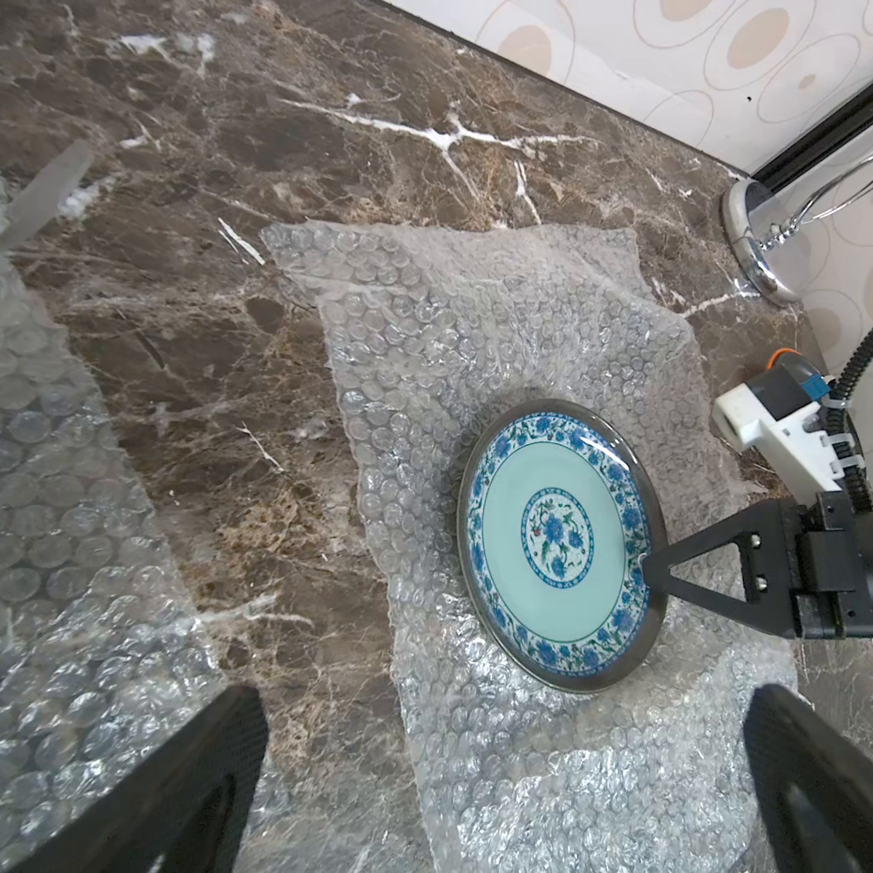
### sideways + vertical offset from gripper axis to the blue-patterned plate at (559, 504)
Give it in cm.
Right by 3.4 cm and down by 7.8 cm.

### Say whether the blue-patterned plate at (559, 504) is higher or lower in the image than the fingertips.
Higher.

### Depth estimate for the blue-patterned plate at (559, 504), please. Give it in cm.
29.3 cm.

